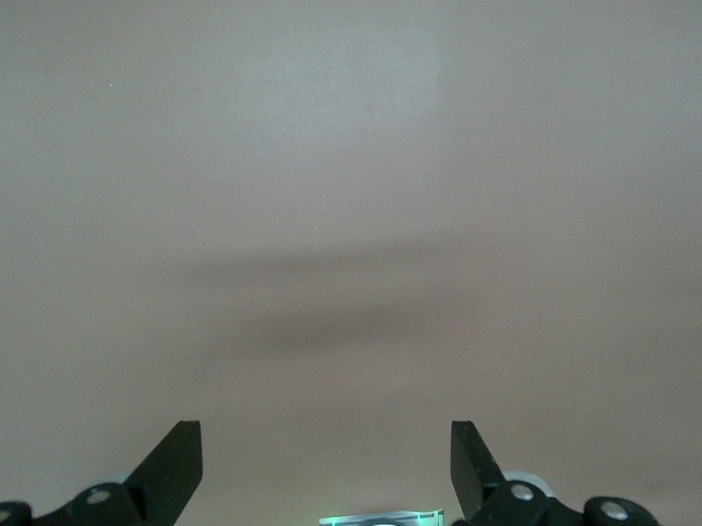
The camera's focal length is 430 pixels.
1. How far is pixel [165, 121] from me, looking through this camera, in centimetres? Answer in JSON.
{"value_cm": 49.4}
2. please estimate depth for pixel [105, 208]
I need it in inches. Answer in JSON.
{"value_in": 20.3}
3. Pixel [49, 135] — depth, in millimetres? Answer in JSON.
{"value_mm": 489}
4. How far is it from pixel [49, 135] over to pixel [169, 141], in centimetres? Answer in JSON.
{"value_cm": 13.6}
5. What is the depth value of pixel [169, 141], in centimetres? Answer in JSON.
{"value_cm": 50.0}
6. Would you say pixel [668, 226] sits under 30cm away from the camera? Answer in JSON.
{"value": false}
